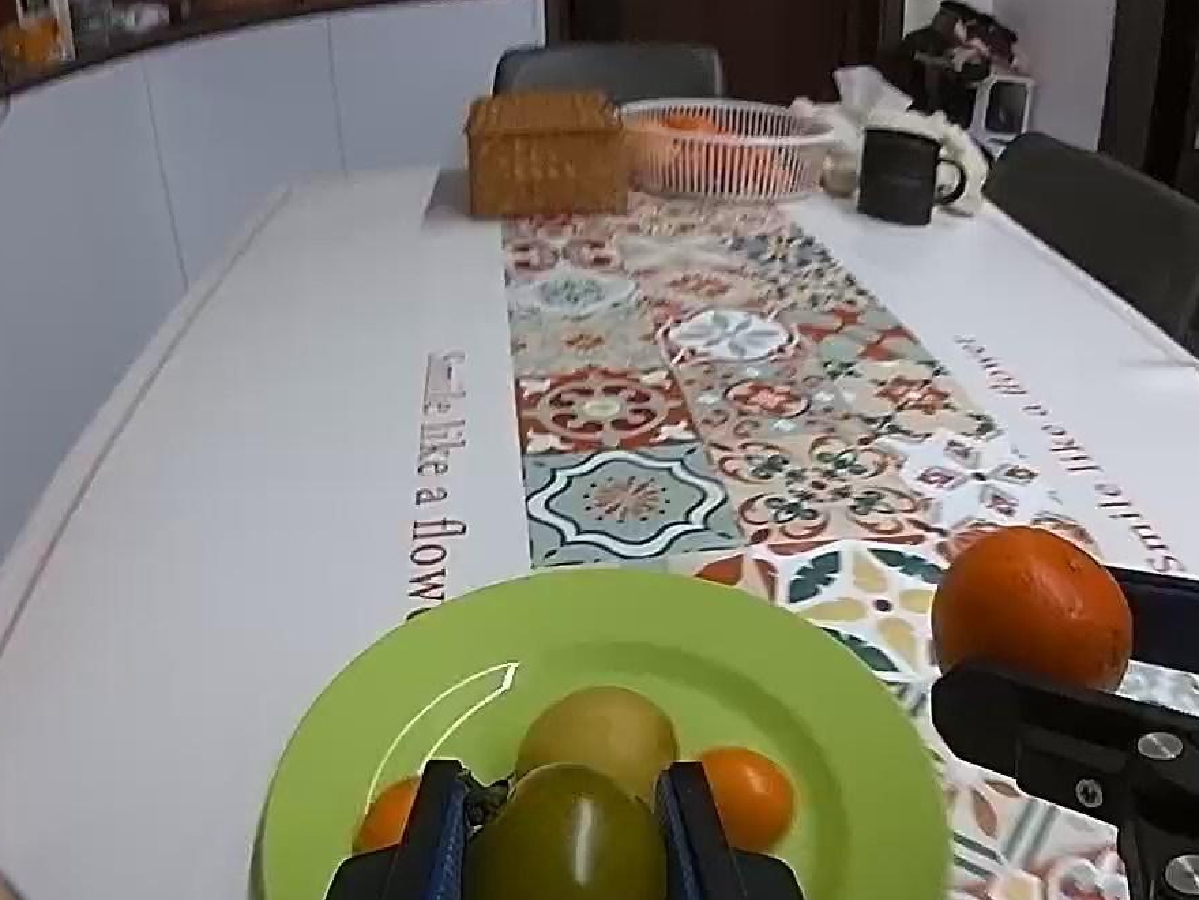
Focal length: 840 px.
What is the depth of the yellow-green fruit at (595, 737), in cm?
25.2
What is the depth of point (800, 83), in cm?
203.1
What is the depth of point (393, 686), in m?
0.297
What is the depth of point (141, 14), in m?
1.426
